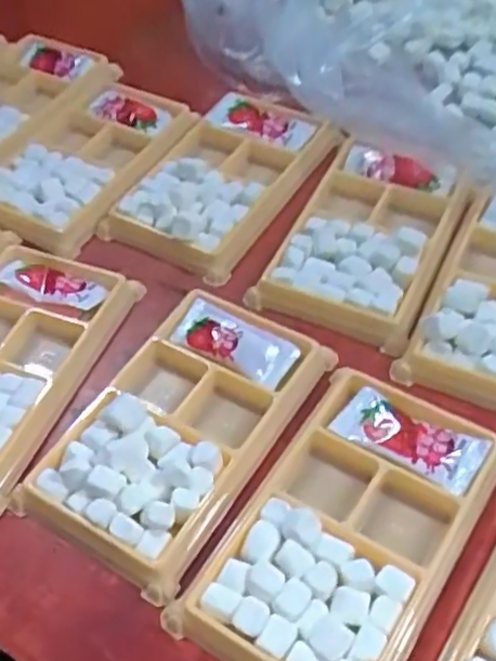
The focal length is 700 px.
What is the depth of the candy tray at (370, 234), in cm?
35.5
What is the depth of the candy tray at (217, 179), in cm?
38.7
